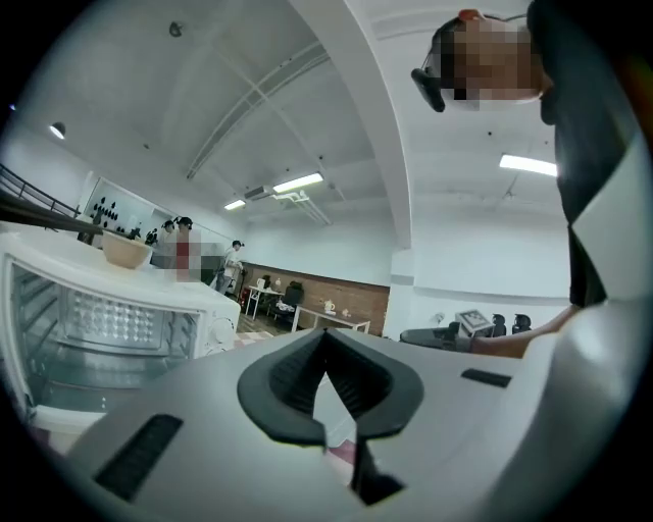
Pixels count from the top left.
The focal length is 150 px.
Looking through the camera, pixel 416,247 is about 9.0ft away.
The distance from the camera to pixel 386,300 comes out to 9.4ft.
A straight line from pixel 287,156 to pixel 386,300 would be 11.6ft long.
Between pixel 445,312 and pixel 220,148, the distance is 18.7ft.
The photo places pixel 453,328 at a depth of 0.8ft.
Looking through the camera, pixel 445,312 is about 7.4ft away.
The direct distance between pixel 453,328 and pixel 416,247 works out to 9.7ft.
